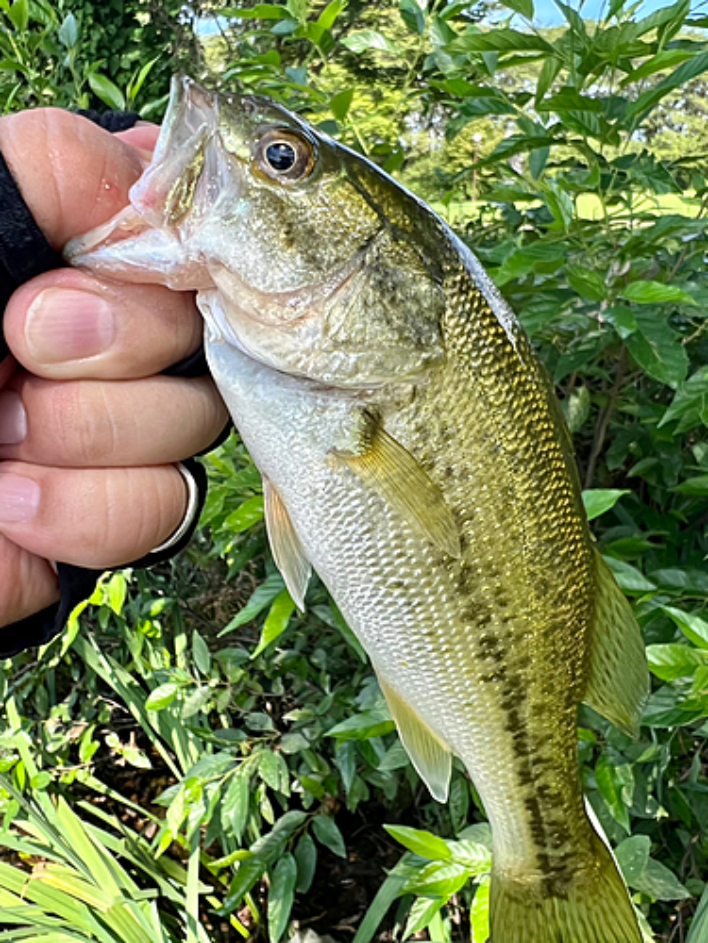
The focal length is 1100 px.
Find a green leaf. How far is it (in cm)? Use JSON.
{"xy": [499, 42], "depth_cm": 53.8}
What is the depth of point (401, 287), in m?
0.437
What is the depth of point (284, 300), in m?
0.425
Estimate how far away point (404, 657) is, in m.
0.457
